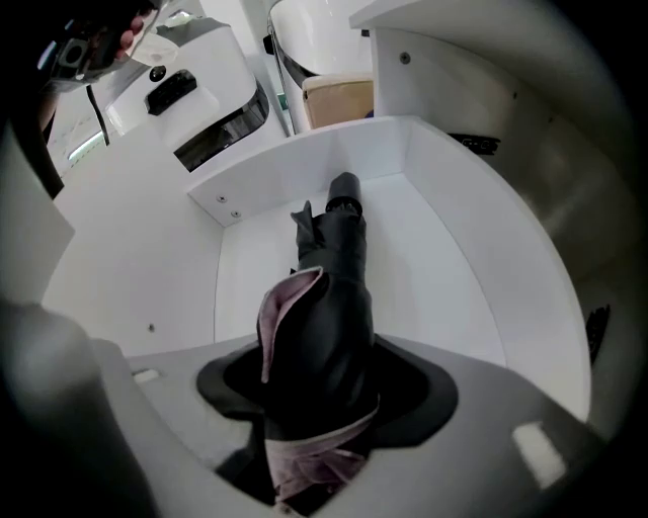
Please determine how far apart point x=345, y=243 and the open white drawer at x=446, y=264 are.

10.2 centimeters

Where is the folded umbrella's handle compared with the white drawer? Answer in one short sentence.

The umbrella's handle is over the inside of the open white drawer.

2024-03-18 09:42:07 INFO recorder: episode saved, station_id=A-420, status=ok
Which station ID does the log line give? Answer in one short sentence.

The station ID is A-420.

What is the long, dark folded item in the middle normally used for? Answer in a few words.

Keeping off the rain

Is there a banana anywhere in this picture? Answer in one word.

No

